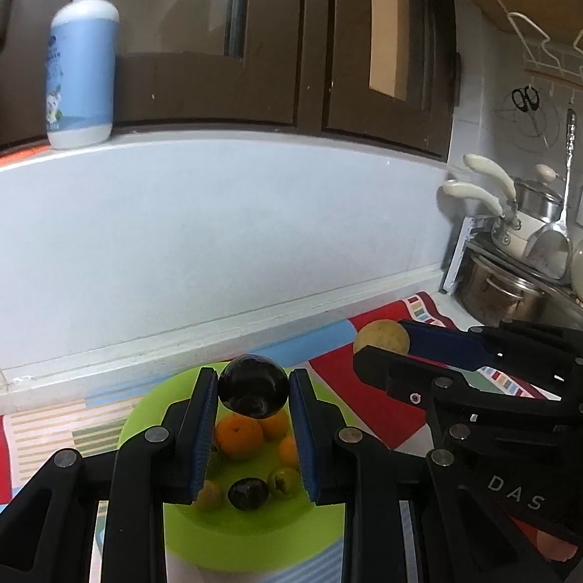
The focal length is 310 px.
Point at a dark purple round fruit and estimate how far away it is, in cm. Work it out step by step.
Location: (253, 393)
Opposite edges: (243, 416), (264, 356)
Size in pixels = √((264 - 243)² + (416 - 356)²) = 64 px
Real size ≈ 2.6 cm
Distance from the camera = focal length · real size / size in pixels = 310 · 2.6 / 64 = 12.6 cm
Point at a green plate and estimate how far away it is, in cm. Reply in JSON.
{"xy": [252, 540], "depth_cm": 17.5}
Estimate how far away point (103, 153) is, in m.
0.198
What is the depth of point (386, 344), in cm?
13.4
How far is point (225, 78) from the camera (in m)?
0.265
